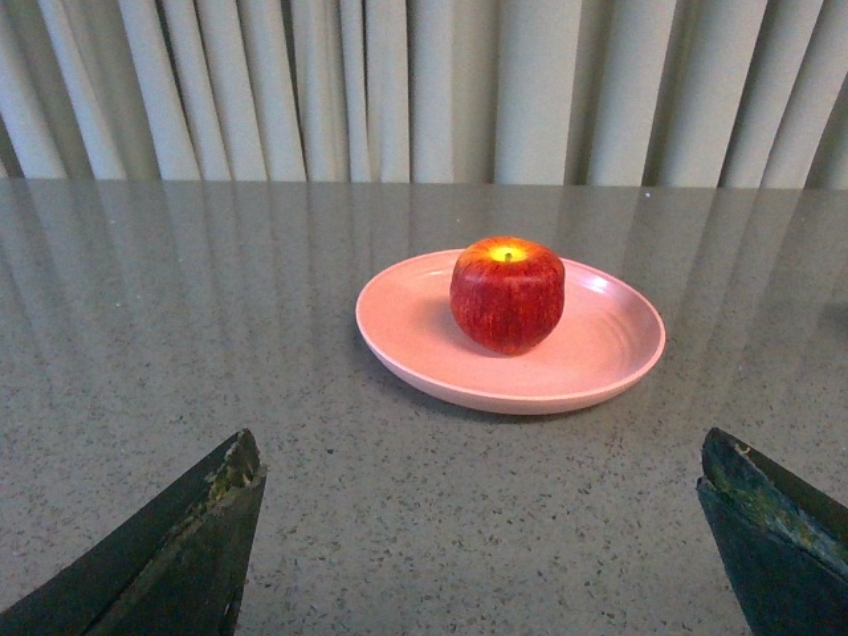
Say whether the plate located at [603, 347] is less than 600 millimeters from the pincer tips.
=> Yep
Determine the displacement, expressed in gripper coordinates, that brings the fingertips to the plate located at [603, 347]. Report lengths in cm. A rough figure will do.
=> right by 11, down by 11, forward by 21
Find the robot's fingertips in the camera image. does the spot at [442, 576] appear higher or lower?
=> Lower
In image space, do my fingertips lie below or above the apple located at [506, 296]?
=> Below
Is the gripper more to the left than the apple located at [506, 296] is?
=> Yep
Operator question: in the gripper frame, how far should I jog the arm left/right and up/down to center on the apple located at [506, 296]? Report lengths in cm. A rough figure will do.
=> right by 4, down by 7
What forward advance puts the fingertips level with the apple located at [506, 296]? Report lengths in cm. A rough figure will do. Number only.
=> 19
